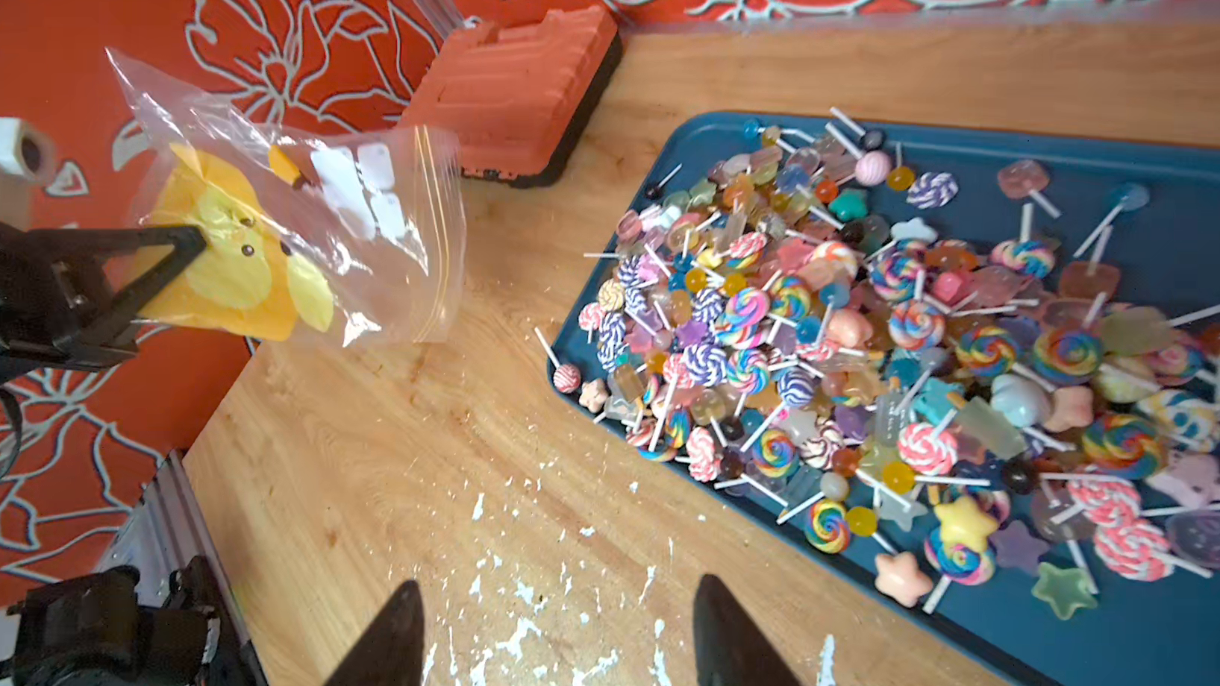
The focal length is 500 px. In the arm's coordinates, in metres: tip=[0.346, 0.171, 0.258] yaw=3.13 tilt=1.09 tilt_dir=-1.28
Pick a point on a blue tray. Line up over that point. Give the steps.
Blue tray: pixel (1139, 672)
Spot straight below the gripper: (783, 634)
Error right in the image: about 0.136 m
Error up in the image: about -0.013 m
Image right, in the arm's axes = (cos(yaw), sin(yaw)) = (cos(3.13), sin(3.13)) = (-1.000, 0.012)
Image up, in the arm's axes = (-sin(yaw), cos(yaw)) = (-0.012, -1.000)
Move = error right * image right + error up * image up = 0.136 * (-1.000, 0.012) + (-0.013) * (-0.012, -1.000) = (-0.136, 0.015) m
Target = tip + move = (0.346, 0.171) + (-0.136, 0.015) = (0.210, 0.186) m
Distance to move = sqrt((-0.136)^2 + 0.015^2) = 0.137 m
Lined up before moving (within 0.02 m)? 0.137 >= 0.02, so no
